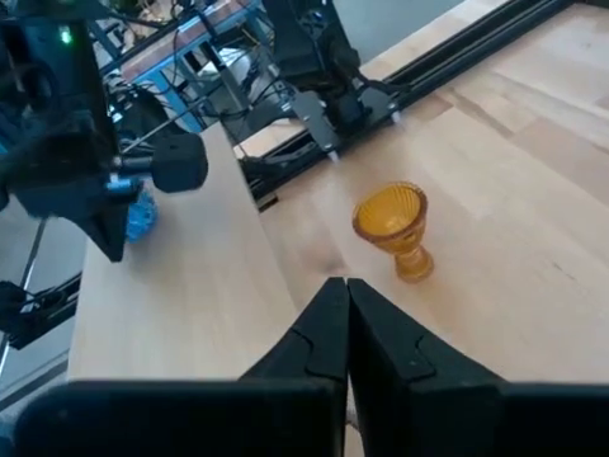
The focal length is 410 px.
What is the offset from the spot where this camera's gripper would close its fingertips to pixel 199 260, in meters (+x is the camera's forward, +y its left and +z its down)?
(0.240, 0.100, 0.009)

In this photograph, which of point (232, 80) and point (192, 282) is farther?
point (232, 80)

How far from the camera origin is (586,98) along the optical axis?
462 millimetres

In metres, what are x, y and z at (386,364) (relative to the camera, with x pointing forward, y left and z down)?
(0.067, -0.013, 0.022)

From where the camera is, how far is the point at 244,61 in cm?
264.3

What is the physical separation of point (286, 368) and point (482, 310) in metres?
0.34

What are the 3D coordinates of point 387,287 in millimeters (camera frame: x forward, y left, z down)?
(424, -86, 61)

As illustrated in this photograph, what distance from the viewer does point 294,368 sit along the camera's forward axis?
0.06 meters

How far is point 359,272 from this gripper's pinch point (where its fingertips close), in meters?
0.35

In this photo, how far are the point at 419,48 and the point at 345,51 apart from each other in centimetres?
23.0

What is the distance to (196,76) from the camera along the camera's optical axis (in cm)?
274.8

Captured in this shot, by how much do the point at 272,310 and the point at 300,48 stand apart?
0.36 m

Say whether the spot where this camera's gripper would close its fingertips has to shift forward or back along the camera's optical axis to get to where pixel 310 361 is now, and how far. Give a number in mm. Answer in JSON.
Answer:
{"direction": "back", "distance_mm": 45}

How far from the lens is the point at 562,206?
0.39 metres

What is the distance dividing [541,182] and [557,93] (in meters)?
0.15

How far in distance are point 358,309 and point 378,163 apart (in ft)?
1.61

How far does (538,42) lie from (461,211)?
0.32m

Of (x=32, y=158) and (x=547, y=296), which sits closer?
(x=32, y=158)

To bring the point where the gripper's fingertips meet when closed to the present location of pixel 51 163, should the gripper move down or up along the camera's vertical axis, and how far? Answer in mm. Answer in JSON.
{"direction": "up", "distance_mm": 65}

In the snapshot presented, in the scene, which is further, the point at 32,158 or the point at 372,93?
the point at 372,93

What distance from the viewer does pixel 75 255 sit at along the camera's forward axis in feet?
8.58

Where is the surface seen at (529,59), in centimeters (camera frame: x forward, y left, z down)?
(55.2, -30.7, -23.1)

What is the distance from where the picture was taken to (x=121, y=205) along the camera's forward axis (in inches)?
13.49

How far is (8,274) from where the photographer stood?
9.374 ft

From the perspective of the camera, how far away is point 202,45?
8.731ft

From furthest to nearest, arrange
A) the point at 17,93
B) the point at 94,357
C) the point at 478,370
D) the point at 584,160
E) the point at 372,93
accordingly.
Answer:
the point at 372,93 → the point at 584,160 → the point at 94,357 → the point at 17,93 → the point at 478,370

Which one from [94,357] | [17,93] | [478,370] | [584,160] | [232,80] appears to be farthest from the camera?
[232,80]
